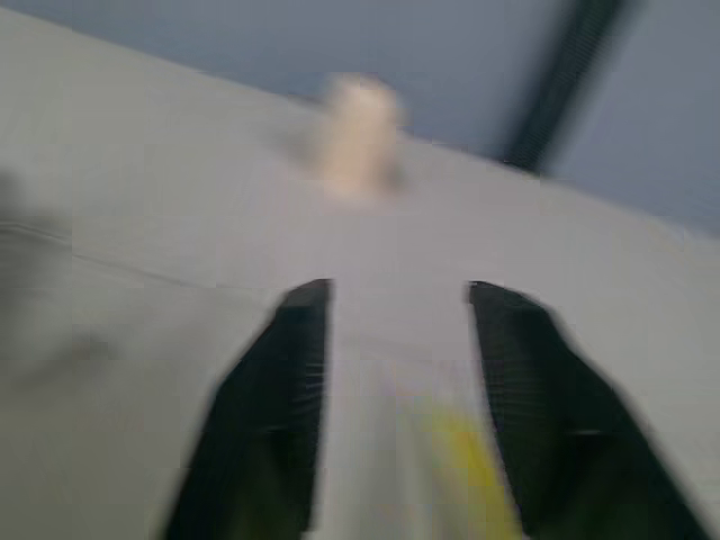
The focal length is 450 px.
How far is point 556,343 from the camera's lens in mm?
73

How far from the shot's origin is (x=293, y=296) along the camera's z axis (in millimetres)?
93

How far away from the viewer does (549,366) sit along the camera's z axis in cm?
6.9

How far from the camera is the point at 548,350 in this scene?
7.2cm

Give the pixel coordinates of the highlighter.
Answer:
(466, 460)

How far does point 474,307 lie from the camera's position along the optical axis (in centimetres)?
9.5

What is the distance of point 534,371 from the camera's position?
2.69 inches

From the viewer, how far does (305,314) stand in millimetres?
82

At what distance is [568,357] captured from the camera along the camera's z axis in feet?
0.23
